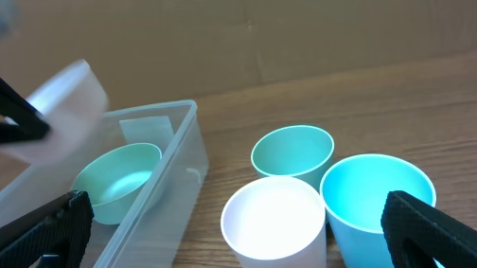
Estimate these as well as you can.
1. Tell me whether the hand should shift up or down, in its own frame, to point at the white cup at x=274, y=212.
down
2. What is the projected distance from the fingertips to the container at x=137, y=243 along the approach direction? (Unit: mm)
104
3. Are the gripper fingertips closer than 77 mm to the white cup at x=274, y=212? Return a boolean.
false
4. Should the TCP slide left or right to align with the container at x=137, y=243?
left
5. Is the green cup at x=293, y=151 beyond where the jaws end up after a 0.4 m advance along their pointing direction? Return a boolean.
false
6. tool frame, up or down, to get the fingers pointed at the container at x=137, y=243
down
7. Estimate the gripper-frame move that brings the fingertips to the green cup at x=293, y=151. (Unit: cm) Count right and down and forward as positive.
[6.3, 11.7, 20.1]
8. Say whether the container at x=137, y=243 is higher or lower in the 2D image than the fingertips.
lower
